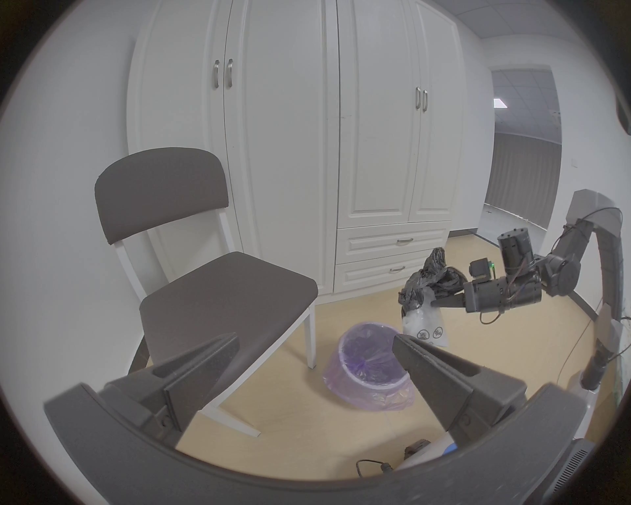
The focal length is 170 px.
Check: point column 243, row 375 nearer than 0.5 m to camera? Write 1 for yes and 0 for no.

1

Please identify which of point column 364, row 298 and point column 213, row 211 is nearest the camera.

Should be point column 213, row 211.

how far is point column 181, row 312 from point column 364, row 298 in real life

They're about 0.908 m apart.

